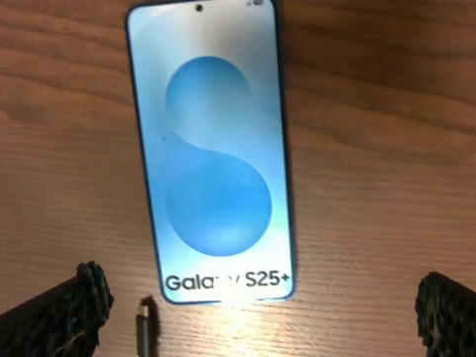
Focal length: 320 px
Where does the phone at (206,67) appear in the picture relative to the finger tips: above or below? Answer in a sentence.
The phone at (206,67) appears above the finger tips in the picture.
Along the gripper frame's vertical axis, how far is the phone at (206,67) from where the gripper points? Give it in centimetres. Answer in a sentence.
The up/down move of the end effector in its own frame that lines it up with the phone at (206,67) is 5.2 cm up.
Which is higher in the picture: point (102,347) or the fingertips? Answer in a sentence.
In the picture, the fingertips appear higher than point (102,347).
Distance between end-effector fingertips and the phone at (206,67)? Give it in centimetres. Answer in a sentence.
The separation between the fingertips and the phone at (206,67) measures 11.0 cm.
